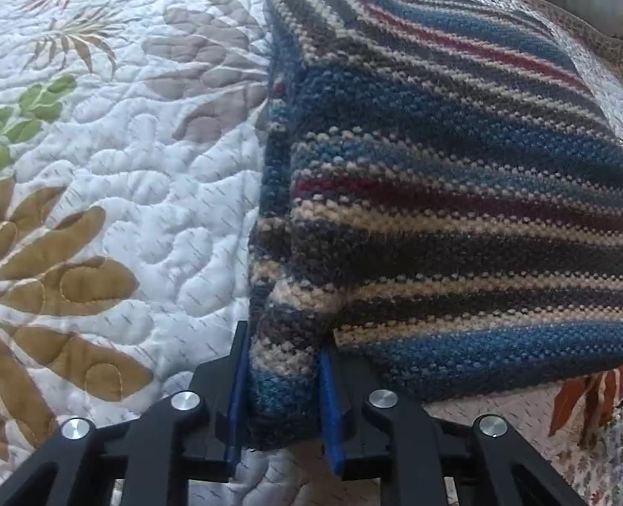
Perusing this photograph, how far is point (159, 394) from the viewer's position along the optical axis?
0.429ft

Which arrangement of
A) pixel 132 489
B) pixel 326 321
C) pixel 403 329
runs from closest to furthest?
pixel 132 489, pixel 326 321, pixel 403 329

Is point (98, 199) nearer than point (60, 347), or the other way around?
point (60, 347)

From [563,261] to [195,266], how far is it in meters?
0.179

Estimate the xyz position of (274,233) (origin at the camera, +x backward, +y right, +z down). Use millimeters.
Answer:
(-149, -15, -8)

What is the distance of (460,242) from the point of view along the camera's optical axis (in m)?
0.142

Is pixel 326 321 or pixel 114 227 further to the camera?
pixel 114 227

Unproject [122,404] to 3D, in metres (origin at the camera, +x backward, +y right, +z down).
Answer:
(-0.124, -0.075, 0.062)

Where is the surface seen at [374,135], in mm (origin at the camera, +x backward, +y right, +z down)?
(-131, 24, -44)

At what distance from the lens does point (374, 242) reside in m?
0.125

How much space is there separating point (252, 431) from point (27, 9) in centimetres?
36.0

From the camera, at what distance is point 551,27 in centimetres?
46.1

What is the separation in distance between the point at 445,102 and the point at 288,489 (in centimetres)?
18.7

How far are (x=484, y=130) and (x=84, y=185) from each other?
0.646 feet

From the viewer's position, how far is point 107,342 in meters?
0.130

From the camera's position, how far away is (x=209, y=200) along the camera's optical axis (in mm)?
167

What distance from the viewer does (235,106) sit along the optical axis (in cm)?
19.2

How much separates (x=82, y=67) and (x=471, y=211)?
0.241m

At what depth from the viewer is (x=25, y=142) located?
0.149m

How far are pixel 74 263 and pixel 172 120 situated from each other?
0.305 feet

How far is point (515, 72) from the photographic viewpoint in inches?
6.83

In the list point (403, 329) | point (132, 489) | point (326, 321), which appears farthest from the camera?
point (403, 329)
